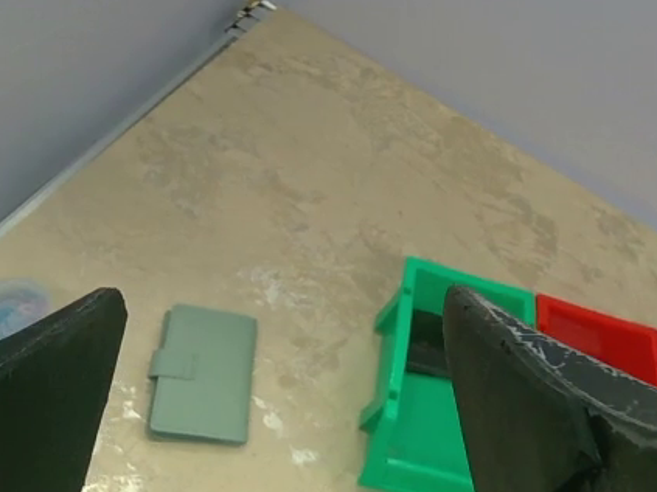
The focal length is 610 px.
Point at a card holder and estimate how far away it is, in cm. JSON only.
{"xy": [204, 374], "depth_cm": 48.8}
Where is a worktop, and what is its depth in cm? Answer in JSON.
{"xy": [323, 179], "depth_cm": 64.8}
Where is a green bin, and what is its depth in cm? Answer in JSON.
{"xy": [424, 443], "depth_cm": 51.0}
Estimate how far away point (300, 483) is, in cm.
47.3
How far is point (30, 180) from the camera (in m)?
0.572
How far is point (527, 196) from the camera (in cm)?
69.9
